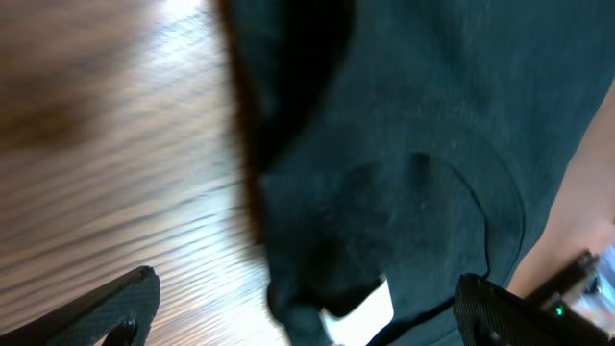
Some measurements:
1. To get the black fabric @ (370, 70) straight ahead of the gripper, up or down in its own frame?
up
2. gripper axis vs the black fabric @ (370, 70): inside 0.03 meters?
no
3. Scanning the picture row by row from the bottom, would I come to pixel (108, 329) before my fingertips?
yes
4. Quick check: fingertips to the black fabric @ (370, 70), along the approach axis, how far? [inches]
2.9 inches
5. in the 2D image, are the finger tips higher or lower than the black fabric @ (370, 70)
lower
